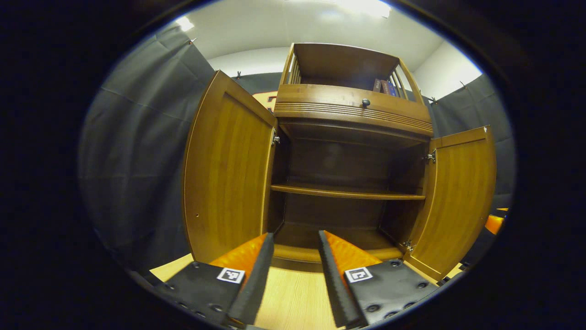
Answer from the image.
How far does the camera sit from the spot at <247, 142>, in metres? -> 0.287
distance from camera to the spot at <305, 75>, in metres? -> 0.785
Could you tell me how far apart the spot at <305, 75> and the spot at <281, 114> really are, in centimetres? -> 63.7
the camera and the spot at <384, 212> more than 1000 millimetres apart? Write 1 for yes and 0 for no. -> 0
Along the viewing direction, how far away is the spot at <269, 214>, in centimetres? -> 48.9
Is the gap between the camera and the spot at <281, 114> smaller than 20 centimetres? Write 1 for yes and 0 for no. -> 0
